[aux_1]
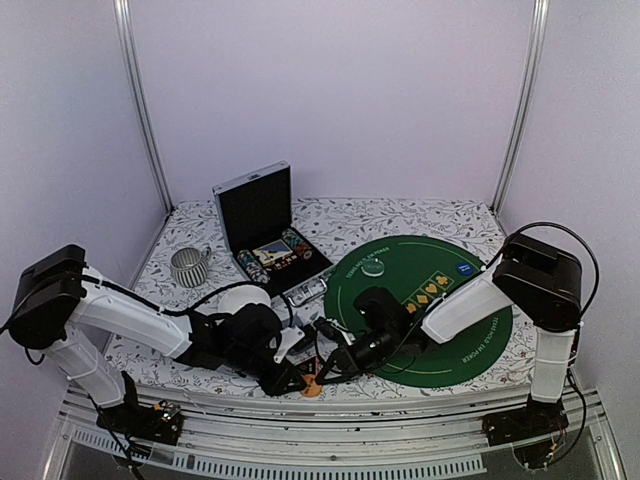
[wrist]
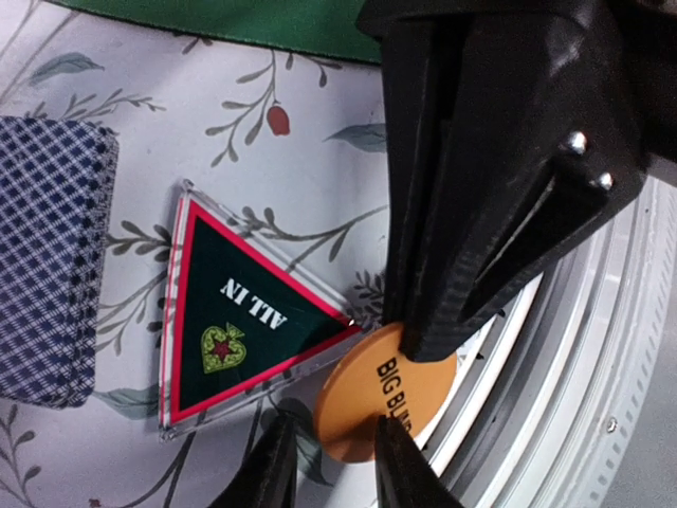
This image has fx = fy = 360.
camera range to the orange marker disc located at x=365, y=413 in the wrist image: 0.088 m.
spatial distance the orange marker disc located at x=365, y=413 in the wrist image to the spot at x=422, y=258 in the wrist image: 0.044 m.
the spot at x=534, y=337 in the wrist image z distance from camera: 0.149 m.
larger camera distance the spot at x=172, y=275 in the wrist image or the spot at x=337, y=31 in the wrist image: The spot at x=337, y=31 in the wrist image.
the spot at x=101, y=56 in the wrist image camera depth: 0.087 m.
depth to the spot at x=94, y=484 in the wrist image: 0.072 m.
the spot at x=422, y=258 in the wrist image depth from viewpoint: 0.077 m.
